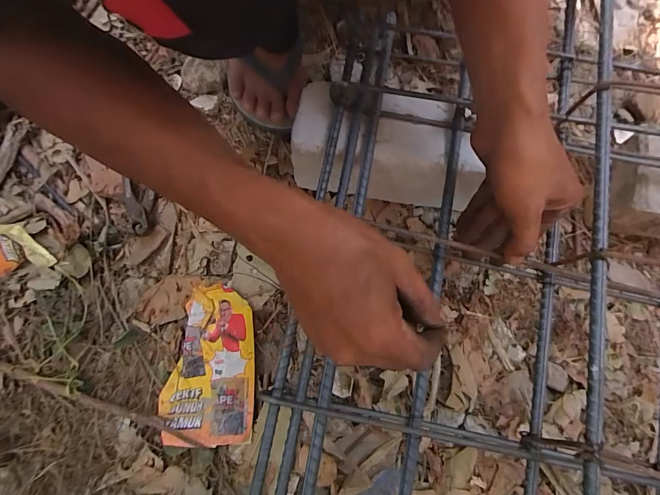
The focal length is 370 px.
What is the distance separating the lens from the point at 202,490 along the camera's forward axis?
1.396ft

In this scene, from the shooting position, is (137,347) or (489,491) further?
(137,347)

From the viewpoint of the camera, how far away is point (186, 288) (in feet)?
1.58

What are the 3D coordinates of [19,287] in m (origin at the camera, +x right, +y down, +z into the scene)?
(-0.390, 0.051, 0.465)

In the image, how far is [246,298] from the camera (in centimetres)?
47.3

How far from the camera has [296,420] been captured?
1.111 ft

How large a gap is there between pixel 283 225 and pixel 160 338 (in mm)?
324

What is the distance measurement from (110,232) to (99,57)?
0.919 ft

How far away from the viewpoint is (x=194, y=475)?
0.43 metres

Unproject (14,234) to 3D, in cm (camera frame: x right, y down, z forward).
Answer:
(-38.6, -1.6, 45.2)

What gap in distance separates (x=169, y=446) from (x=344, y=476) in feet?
0.68

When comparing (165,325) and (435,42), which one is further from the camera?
(435,42)

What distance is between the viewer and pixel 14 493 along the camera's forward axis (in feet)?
1.37

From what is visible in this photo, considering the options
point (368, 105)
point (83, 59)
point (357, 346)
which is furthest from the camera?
point (368, 105)

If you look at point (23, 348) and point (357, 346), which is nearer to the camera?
point (357, 346)

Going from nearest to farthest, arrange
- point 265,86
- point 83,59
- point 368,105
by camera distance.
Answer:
point 83,59, point 368,105, point 265,86

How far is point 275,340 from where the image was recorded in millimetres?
479

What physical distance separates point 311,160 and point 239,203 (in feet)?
0.65

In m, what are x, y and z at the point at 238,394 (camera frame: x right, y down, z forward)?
(-0.110, 0.177, 0.446)

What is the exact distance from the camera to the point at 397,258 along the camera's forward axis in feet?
0.78

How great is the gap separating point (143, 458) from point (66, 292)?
0.22 m

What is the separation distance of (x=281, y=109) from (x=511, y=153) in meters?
0.33

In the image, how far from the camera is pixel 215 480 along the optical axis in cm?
42.8
